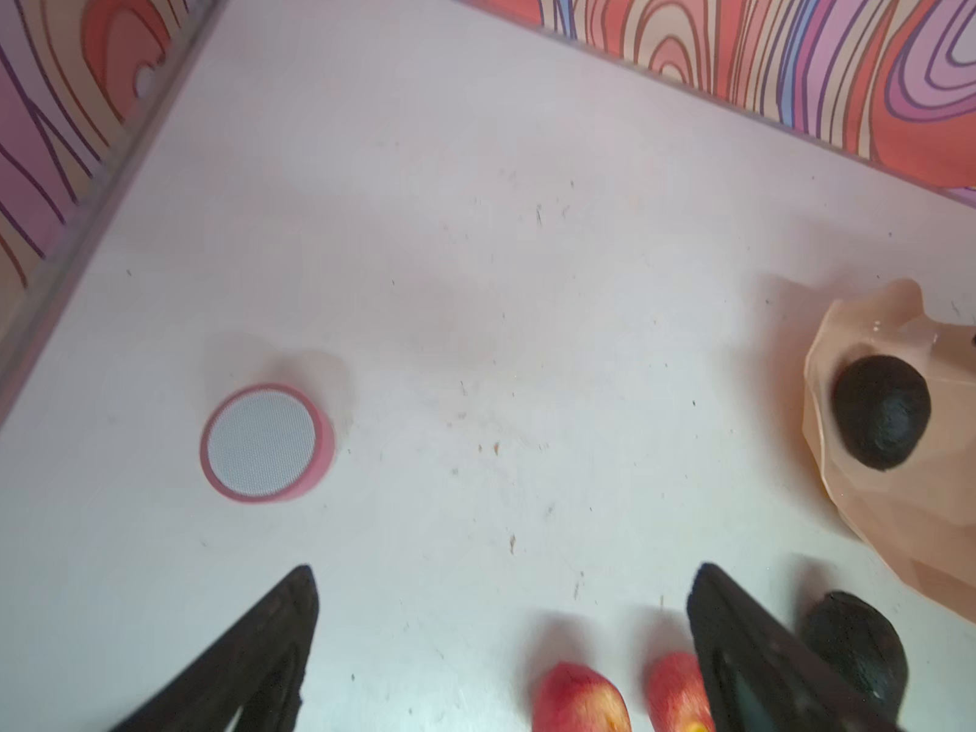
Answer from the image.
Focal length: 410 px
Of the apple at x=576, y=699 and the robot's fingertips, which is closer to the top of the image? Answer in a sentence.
The robot's fingertips are closer to the top edge than the apple at x=576, y=699.
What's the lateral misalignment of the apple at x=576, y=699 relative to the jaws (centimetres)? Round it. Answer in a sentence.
Lining my fingers up with the apple at x=576, y=699 takes a sideways move of 5 cm right.
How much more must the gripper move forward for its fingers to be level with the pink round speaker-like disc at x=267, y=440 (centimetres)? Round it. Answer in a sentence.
The approach-axis offset between the TCP and the pink round speaker-like disc at x=267, y=440 is 12 cm.
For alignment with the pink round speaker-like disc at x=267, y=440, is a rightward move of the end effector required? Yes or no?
No
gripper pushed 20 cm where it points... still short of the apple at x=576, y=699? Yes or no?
No
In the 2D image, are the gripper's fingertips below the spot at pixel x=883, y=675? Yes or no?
No.
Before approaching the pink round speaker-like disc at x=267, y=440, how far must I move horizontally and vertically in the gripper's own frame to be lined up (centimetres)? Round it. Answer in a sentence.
To center the pink round speaker-like disc at x=267, y=440 on the tool axis, the gripper moves 13 cm left and 5 cm down.
